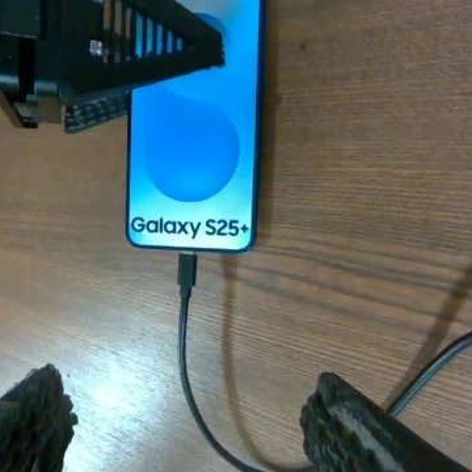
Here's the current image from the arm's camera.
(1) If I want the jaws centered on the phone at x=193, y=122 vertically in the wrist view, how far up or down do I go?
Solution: 28mm up
